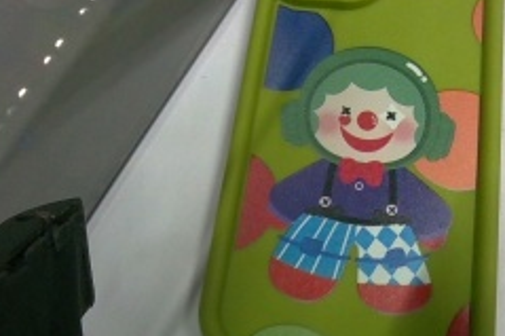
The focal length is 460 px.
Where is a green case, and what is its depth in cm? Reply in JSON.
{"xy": [349, 301], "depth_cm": 12.0}
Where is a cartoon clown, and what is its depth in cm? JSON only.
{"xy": [358, 206], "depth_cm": 12.7}
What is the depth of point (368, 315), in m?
0.119
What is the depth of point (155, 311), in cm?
13.4
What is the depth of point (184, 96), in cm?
15.2
